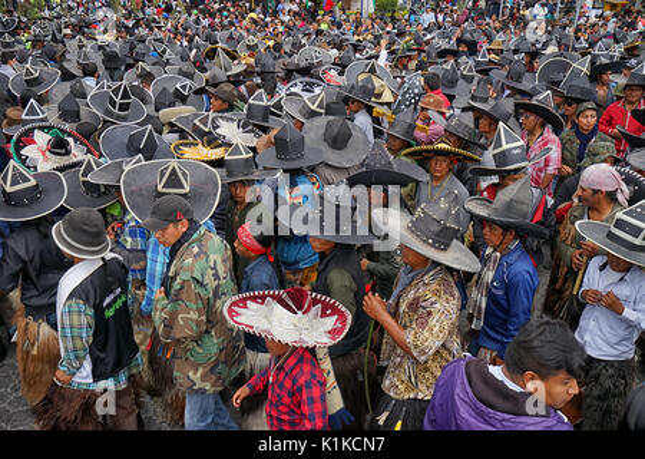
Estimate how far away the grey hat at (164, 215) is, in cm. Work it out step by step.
Endpoints: (141, 224), (191, 206)
Physical size ≈ 34.9 cm
Size in the image = √((191 − 141)² + (224 − 206)²) = 53 px
Focal length ≈ 500 px
Distance = focal length × physical size ÷ size in the image = 500 × 34.9 ÷ 53 = 329.2 cm
